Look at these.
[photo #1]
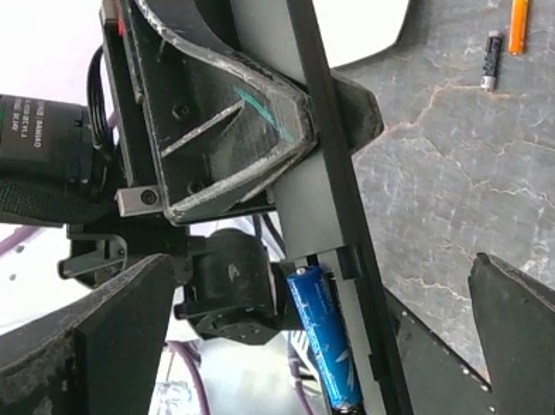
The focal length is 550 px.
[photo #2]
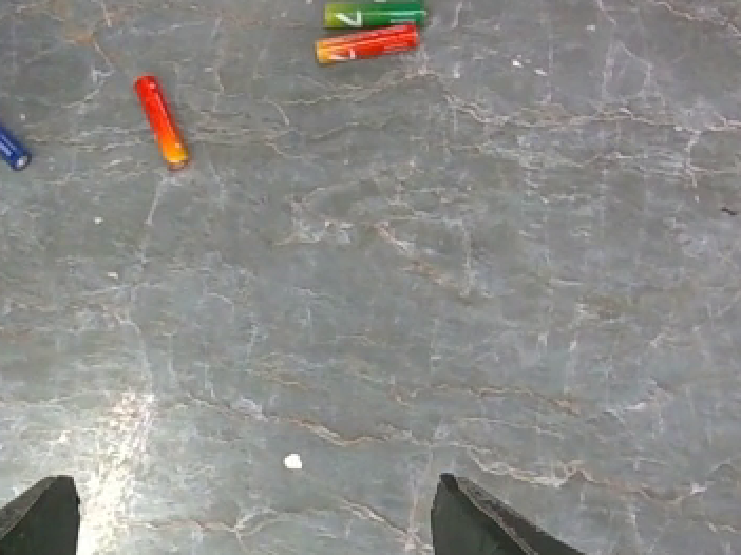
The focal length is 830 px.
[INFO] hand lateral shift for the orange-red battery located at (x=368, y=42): right by 2.0 inches
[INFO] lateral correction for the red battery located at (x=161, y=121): left
